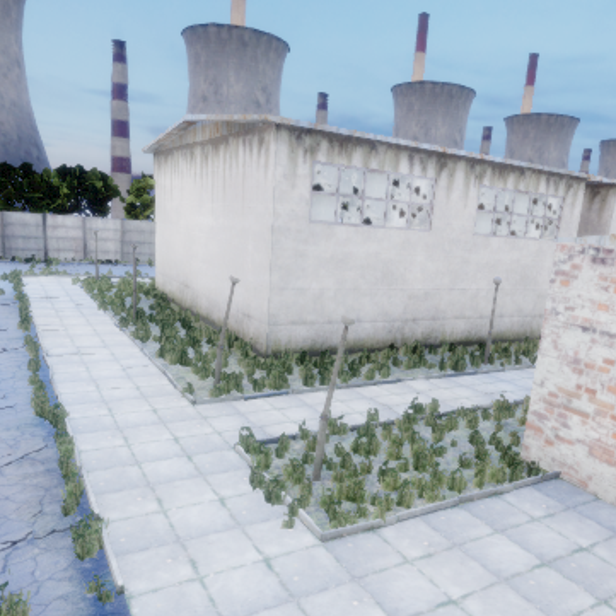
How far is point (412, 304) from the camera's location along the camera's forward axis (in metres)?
22.4

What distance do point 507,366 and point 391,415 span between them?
857cm

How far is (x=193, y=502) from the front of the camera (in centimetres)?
962

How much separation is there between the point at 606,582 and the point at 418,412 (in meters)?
7.08

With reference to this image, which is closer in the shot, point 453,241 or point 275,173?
point 275,173

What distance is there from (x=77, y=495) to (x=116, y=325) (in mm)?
14763

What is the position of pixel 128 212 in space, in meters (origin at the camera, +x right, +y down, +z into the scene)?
(-16.32, -8.55, 52.55)

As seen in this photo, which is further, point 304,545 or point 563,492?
point 563,492

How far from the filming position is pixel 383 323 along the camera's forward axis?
21885 mm

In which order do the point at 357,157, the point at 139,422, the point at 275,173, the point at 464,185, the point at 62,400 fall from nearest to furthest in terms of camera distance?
1. the point at 139,422
2. the point at 62,400
3. the point at 275,173
4. the point at 357,157
5. the point at 464,185

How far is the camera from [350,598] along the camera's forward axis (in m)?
7.25

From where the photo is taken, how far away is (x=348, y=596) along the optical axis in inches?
287

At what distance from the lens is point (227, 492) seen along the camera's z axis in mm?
10047

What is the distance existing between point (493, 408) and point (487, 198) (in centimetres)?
1904

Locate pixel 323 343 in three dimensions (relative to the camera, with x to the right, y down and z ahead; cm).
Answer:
(64, 143, 2071)

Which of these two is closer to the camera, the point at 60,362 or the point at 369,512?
the point at 369,512

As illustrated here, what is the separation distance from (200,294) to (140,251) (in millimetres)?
25548

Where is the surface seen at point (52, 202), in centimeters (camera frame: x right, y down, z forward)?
(-2159, -874, 4902)

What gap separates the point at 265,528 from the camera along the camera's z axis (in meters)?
8.90

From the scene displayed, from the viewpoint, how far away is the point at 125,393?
1527cm

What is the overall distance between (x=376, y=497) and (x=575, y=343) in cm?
532

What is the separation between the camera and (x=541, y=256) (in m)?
25.7

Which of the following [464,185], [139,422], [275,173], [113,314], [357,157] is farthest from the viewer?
[113,314]
